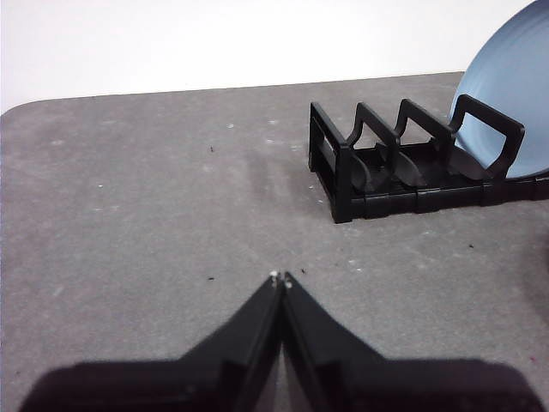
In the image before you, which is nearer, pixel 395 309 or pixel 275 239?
pixel 395 309

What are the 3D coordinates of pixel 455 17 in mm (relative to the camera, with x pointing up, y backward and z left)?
(374, -774, -345)

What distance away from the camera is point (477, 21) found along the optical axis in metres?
0.784

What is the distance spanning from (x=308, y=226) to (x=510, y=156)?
0.201 metres

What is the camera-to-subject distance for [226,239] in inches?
13.81

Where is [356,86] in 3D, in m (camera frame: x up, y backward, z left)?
(0.233, -0.754, -0.145)

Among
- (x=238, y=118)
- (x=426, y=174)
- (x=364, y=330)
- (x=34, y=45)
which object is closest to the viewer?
(x=364, y=330)

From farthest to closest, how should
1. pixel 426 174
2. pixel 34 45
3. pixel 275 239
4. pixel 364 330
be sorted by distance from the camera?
1. pixel 34 45
2. pixel 426 174
3. pixel 275 239
4. pixel 364 330

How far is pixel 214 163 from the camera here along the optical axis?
0.483 metres

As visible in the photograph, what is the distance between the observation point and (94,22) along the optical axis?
677 millimetres

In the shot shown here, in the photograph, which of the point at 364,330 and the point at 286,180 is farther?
the point at 286,180

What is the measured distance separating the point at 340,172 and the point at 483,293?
5.75 inches

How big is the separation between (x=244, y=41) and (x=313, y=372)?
0.746m

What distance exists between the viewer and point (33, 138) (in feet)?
1.836

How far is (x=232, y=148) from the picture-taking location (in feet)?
1.707

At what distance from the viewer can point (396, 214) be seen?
0.380 m

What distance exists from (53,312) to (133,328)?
0.064 meters

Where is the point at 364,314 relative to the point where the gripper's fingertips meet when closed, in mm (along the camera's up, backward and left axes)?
(-49, -142, -59)

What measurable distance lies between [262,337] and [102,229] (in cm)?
32.3

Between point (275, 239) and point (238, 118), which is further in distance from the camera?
point (238, 118)

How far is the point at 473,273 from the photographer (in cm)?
30.7

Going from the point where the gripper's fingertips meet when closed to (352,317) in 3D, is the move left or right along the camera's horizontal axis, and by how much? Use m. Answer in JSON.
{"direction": "right", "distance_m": 0.050}

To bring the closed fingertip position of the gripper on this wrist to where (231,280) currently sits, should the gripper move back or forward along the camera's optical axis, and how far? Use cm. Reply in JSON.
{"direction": "forward", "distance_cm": 17.3}

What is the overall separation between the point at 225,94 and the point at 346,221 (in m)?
0.446

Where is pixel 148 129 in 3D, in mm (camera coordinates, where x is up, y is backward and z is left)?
(116, -583, 198)

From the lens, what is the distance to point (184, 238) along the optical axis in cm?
35.3

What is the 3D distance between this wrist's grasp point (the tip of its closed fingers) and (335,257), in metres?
0.201
